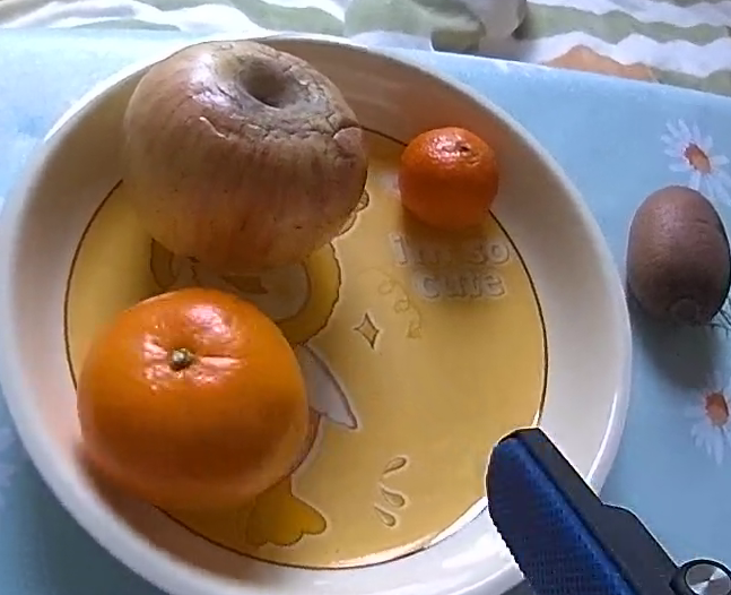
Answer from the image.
Input: Is the camera more than 30 centimeters away from the wrinkled brown apple located at (244, 155)?
[a] Yes
[b] No
Output: [b] No
Input: depth of the cream bowl located at (589, 274)
[a] 12 centimeters
[b] 8 centimeters
[c] 23 centimeters
[d] 17 centimeters
Output: [c] 23 centimeters
Input: Looking at this photo, what's the depth of the surface at (472, 574)?
[a] 18 centimeters
[b] 11 centimeters
[c] 6 centimeters
[d] 4 centimeters
Output: [a] 18 centimeters
Input: Depth to the small tangerine located at (450, 178), please.
[a] 41 centimeters
[b] 23 centimeters
Output: [b] 23 centimeters
Input: Let me know the depth of the kiwi located at (679, 257).
[a] 16 centimeters
[b] 10 centimeters
[c] 25 centimeters
Output: [c] 25 centimeters
Input: The surface at (612, 152) is further than the surface at (557, 342) by how much?
[a] 8 centimeters
[b] 4 centimeters
[c] 1 centimeter
[d] 2 centimeters
Output: [a] 8 centimeters
Input: In terms of distance to the camera, which is greater: the surface at (292, 143) or the surface at (121, 188)?
[a] the surface at (292, 143)
[b] the surface at (121, 188)
Output: [b] the surface at (121, 188)
